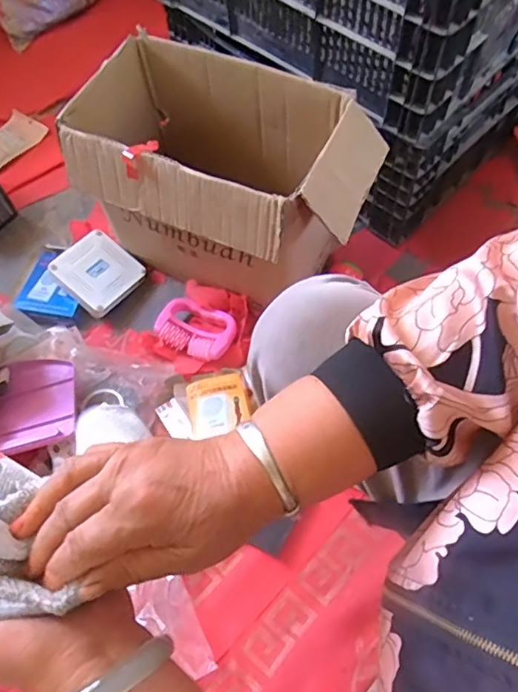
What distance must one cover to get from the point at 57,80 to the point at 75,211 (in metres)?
0.449

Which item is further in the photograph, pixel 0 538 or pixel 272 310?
pixel 272 310

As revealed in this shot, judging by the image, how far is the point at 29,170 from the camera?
1.197 m

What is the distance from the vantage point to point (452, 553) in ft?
0.926

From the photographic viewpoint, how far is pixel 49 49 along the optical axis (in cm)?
142.9

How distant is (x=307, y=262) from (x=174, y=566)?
2.270 ft

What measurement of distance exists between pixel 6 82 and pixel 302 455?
1429mm

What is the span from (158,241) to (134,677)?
28.70 inches

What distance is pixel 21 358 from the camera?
90.9 cm

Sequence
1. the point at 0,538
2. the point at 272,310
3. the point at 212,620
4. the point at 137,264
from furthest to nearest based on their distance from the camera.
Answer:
1. the point at 137,264
2. the point at 212,620
3. the point at 272,310
4. the point at 0,538

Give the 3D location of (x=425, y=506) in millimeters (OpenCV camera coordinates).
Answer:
(130, 125, 433)

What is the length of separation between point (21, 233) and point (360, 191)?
704mm

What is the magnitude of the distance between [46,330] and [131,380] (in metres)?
0.203

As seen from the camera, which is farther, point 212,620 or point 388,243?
point 388,243

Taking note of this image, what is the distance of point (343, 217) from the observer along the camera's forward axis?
0.729 metres

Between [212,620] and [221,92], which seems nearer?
[212,620]

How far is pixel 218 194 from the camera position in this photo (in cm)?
71.7

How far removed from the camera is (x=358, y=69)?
0.818m

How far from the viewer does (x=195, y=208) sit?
751mm

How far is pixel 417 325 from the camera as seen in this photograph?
31.6cm

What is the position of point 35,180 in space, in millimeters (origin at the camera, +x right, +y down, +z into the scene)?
(-476, -353, 1181)

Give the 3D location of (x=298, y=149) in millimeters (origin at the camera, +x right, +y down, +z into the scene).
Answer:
(64, -316, 899)

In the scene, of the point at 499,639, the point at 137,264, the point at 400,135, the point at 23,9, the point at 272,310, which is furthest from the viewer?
the point at 23,9
